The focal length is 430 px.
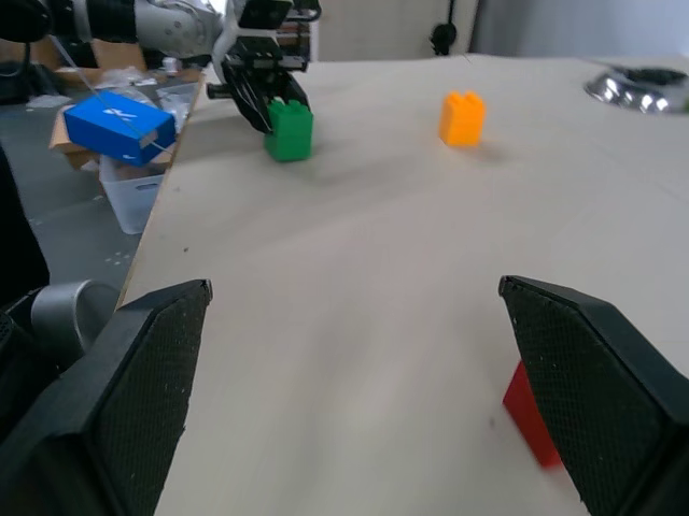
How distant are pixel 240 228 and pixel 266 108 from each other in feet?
0.424

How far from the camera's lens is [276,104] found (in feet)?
1.139

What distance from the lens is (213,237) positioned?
280 millimetres

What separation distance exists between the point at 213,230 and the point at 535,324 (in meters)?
0.236

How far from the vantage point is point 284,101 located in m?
0.392

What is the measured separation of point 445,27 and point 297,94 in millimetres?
791

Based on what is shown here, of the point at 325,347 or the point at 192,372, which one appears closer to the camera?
the point at 192,372

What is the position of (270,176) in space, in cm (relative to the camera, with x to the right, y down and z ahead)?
(-5.6, -6.4, 34.5)

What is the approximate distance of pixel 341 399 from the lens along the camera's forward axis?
182 mm

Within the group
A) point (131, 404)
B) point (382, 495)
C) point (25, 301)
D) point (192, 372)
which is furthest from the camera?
point (25, 301)

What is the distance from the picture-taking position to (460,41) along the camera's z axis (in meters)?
1.073

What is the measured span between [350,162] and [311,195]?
0.207 ft

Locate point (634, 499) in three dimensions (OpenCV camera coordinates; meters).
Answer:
(0.042, 0.035, 0.061)

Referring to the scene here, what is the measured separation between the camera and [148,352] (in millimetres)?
68

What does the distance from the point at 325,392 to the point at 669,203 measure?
30.2 cm

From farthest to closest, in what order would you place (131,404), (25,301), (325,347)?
(25,301), (325,347), (131,404)

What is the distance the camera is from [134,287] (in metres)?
0.238

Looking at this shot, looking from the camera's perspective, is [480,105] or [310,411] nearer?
[310,411]

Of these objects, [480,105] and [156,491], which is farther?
[480,105]

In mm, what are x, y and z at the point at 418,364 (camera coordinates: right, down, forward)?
(36, 50, 196)

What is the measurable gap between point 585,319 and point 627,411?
1.6 centimetres

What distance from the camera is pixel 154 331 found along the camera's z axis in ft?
0.231

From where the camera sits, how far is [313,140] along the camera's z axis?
1.324 feet
